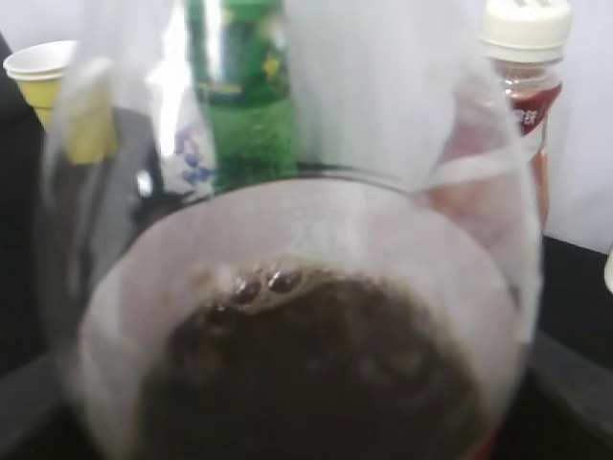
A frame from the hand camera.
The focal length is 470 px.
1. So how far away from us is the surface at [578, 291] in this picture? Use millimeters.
It's roughly 276 mm from the lens.
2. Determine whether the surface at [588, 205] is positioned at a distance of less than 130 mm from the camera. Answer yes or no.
no
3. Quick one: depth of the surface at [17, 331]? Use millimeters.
Looks like 267 mm.
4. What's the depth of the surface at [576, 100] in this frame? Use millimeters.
About 292 mm from the camera.
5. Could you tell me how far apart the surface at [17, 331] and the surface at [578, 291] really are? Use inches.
That's roughly 12.7 in.
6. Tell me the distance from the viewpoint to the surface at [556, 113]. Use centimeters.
It's about 30.3 cm away.
